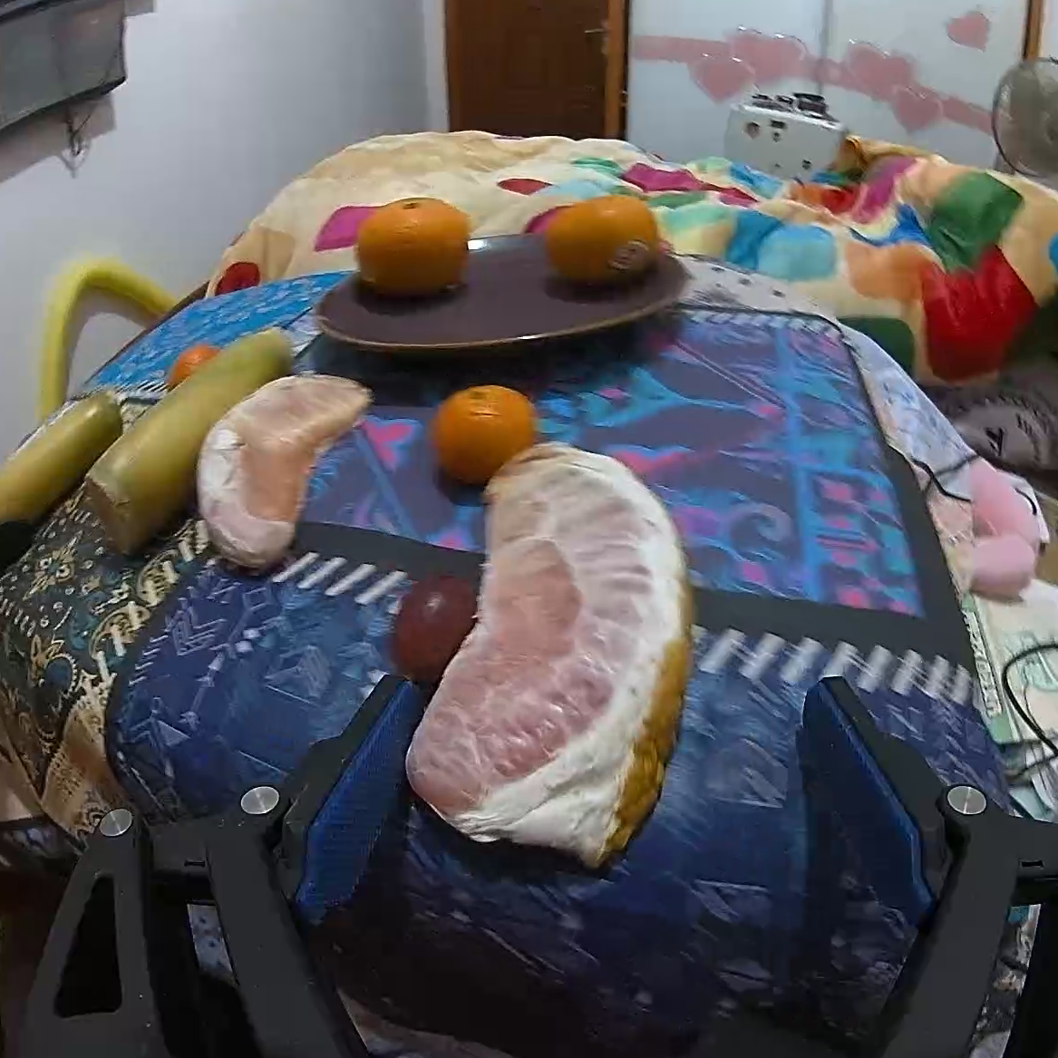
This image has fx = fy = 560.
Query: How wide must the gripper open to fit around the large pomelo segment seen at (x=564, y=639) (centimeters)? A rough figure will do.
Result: 5 centimeters
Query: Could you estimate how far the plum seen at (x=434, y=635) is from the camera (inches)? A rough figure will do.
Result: 5 inches
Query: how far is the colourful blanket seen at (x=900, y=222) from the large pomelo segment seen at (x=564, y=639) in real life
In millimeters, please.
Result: 770 millimeters
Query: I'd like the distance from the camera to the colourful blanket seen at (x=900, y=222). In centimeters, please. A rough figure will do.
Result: 59 centimeters
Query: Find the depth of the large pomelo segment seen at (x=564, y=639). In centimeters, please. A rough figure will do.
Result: 11 centimeters
